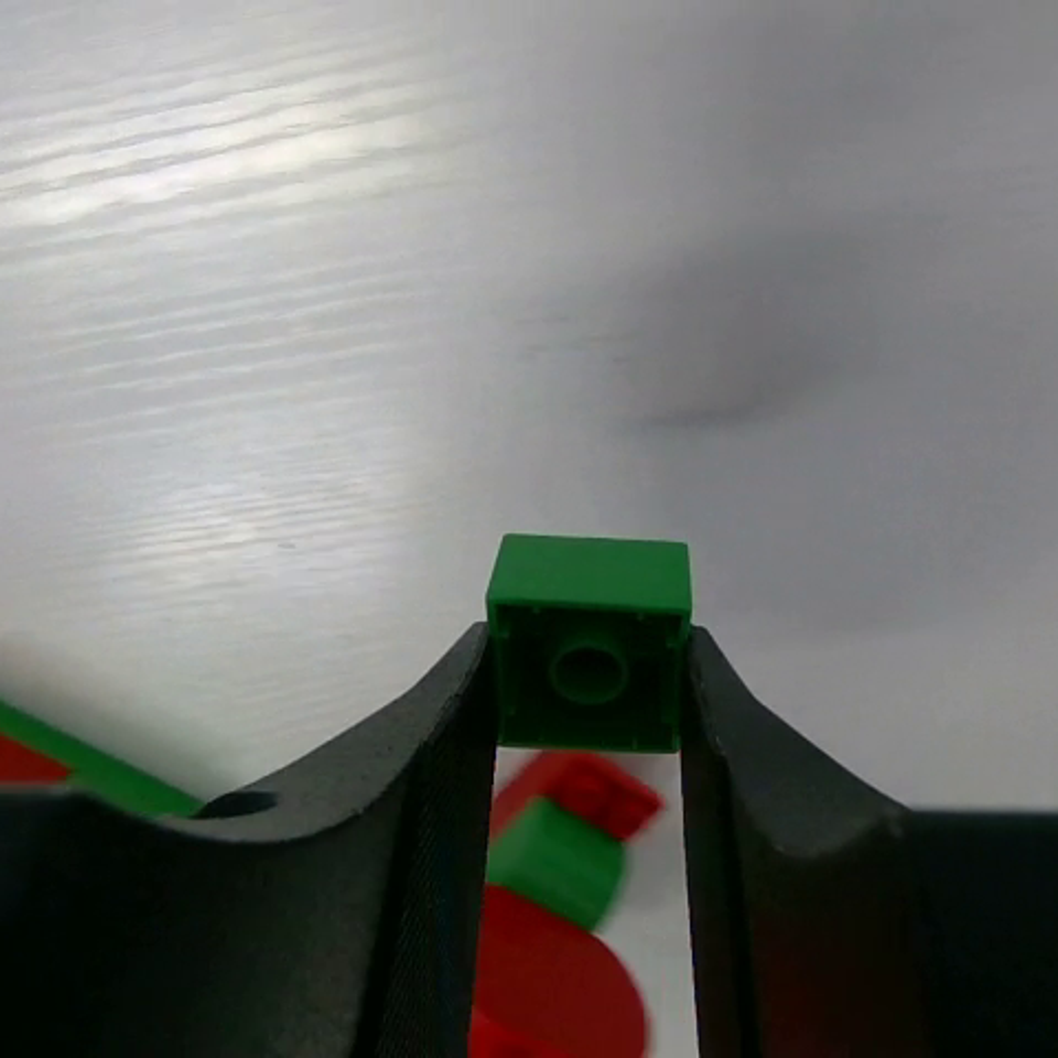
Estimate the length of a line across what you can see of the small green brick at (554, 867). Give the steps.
Actual span ≈ 2.3 cm
Edge pixels: (537, 903), (579, 818)
Span in pixels = √((579 − 537)² + (903 − 818)²) = 95 px
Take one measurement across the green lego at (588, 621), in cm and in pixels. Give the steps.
Actual span ≈ 3.5 cm
Edge pixels: (582, 748), (592, 539)
Span in pixels = √((592 − 582)² + (748 − 539)²) = 209 px
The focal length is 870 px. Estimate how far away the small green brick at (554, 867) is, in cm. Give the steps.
Depth = focal length × actual span / span in pixels = 870 × 2.3 / 95 = 21.1 cm
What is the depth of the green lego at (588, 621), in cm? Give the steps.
Depth = focal length × actual span / span in pixels = 870 × 3.5 / 209 = 14.6 cm
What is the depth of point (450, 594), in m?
0.215
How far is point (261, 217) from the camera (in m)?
0.174
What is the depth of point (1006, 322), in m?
0.198
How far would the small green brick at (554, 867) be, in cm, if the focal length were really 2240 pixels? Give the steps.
Depth = focal length × actual span / span in pixels = 2240 × 2.3 / 95 = 54.2 cm
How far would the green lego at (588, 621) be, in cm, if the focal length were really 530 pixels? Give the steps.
Depth = focal length × actual span / span in pixels = 530 × 3.5 / 209 = 8.9 cm
